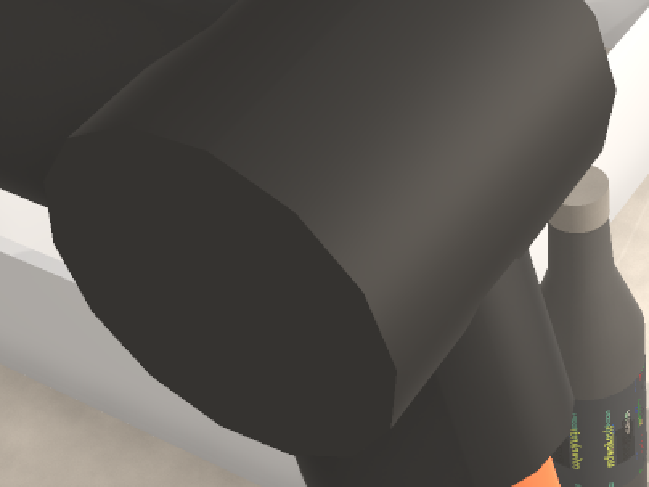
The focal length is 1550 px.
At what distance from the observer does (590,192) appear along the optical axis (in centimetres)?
70.5

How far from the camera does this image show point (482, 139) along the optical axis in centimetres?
29.7

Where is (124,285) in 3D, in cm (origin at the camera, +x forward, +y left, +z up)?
(31.9, 4.1, -0.8)

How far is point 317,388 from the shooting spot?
0.992ft

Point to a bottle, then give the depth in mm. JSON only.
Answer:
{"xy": [598, 367], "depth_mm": 750}

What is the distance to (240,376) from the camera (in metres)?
0.317

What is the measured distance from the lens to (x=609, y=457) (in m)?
0.796

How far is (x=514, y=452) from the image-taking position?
1.064ft

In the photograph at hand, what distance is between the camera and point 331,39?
0.292m

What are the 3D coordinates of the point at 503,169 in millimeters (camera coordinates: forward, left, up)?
(302, -35, 14)

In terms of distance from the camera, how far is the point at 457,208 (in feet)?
0.957
